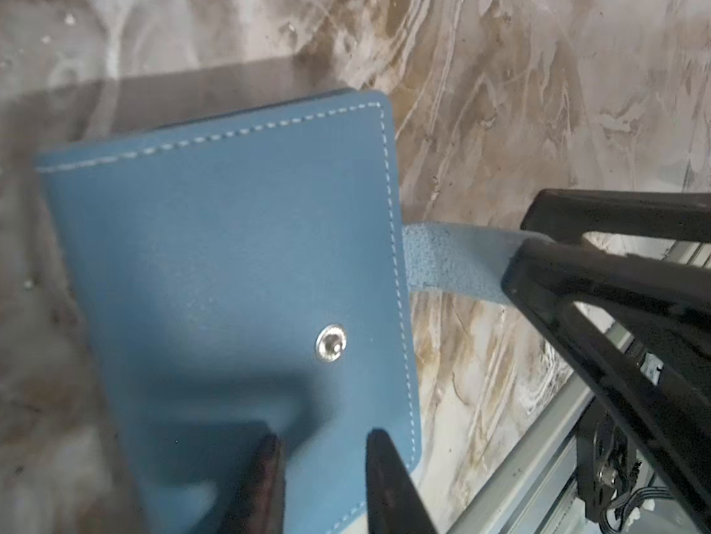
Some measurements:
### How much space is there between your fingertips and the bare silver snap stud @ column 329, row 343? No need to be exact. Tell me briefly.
1 inch from the fingertips.

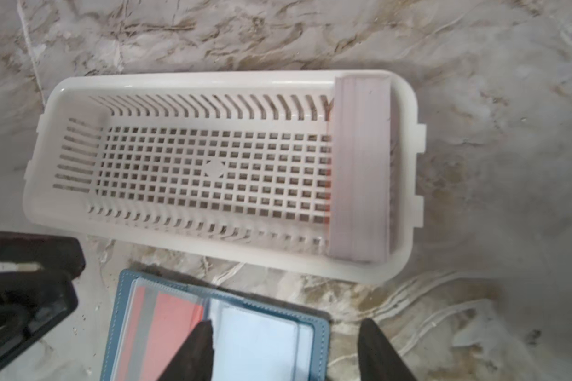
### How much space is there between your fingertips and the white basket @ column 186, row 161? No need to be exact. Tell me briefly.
7 inches from the fingertips.

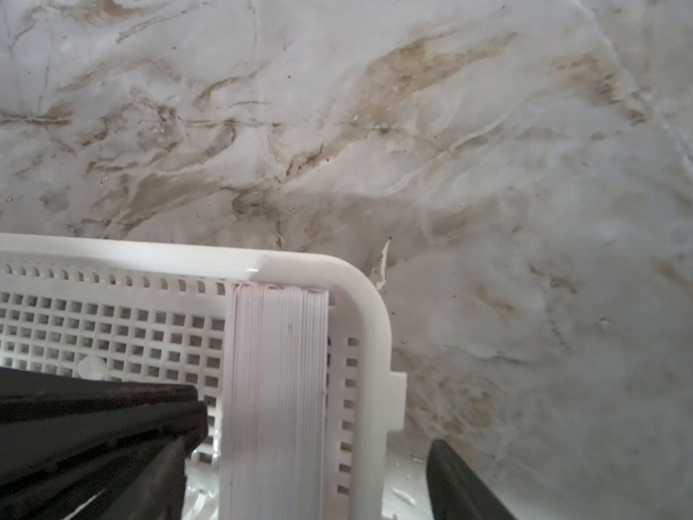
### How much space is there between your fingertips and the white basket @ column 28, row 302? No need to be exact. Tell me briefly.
7 inches from the fingertips.

